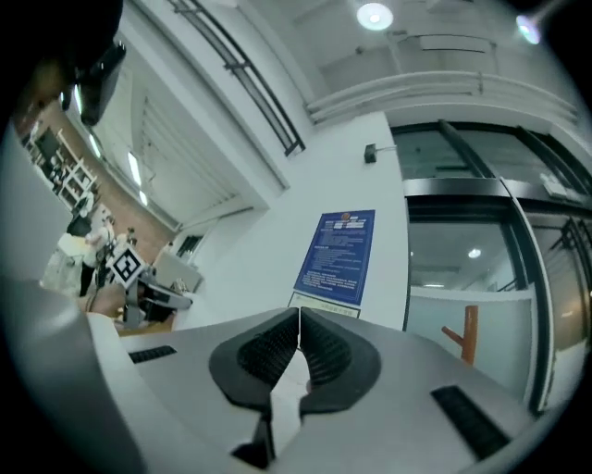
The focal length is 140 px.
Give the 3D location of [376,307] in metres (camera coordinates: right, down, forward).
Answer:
(0.252, 0.227, 0.405)

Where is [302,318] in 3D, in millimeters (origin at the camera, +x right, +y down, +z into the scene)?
(1, 61, 99)

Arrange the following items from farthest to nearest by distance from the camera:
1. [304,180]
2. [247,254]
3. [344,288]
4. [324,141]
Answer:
[324,141]
[304,180]
[247,254]
[344,288]

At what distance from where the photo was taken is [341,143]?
54.82 inches

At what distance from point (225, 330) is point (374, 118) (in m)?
2.531

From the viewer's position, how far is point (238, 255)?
3.541 ft

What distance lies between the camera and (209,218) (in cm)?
222.4

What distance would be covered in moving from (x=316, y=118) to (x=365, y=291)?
326.9 centimetres

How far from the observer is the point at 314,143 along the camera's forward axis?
192.1 centimetres

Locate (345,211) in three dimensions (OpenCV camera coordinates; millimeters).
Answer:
(245, -152, 731)

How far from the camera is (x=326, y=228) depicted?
73.0 centimetres

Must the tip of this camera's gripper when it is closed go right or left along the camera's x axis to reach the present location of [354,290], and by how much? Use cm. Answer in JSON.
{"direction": "right", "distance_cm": 20.5}

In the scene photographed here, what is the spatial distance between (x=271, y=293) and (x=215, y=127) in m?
1.230

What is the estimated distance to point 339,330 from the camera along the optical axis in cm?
7.2

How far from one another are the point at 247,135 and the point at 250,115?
0.177m

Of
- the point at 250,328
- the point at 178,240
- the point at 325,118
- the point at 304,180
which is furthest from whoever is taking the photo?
the point at 178,240

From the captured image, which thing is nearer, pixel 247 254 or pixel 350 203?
pixel 350 203

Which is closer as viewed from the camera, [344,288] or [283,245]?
[344,288]

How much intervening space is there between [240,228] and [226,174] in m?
0.543

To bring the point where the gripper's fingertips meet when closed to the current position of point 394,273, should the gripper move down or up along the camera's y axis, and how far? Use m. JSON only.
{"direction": "down", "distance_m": 0.068}

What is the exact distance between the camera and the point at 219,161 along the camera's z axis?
968 millimetres

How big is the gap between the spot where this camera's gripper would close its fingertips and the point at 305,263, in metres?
0.563

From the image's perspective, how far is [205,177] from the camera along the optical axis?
1652mm

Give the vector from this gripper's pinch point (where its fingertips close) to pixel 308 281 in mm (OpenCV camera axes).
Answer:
(43, 132, 489)

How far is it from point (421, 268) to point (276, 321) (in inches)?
39.54

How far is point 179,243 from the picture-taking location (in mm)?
3783

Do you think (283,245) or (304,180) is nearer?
(283,245)
